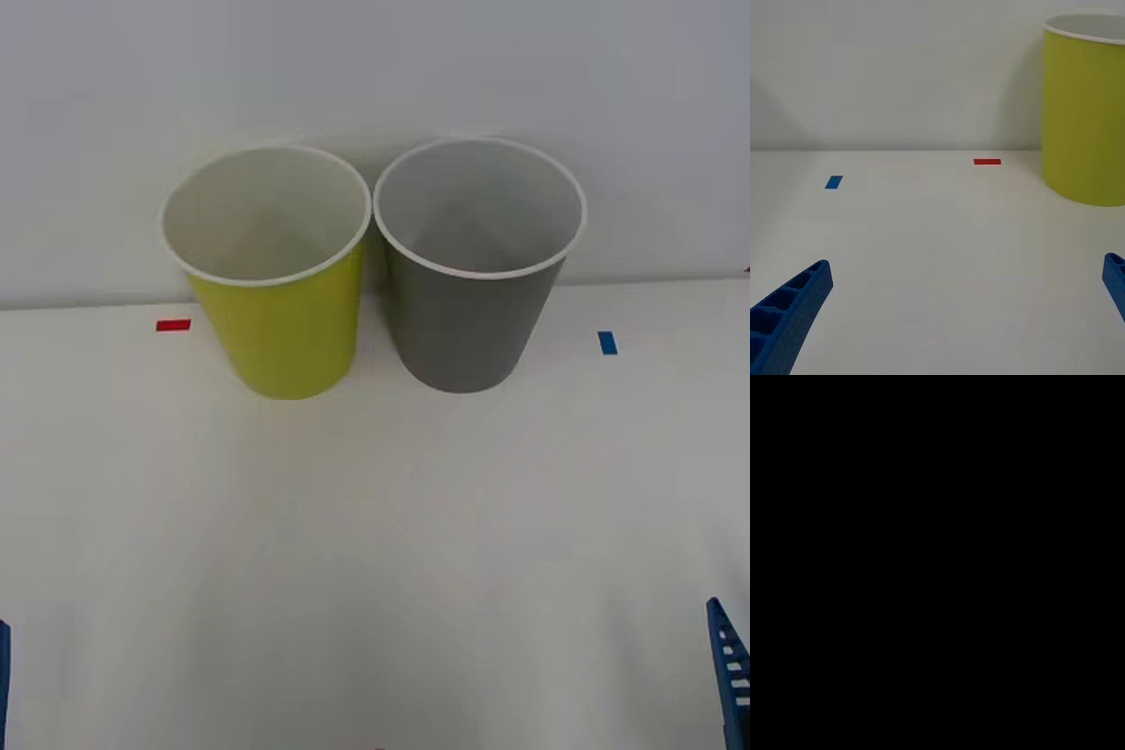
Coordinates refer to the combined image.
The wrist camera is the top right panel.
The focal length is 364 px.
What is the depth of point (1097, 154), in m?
0.464
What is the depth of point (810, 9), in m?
0.532
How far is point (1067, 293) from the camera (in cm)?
38.1
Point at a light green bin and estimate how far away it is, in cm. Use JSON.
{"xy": [1110, 112], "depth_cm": 42.8}
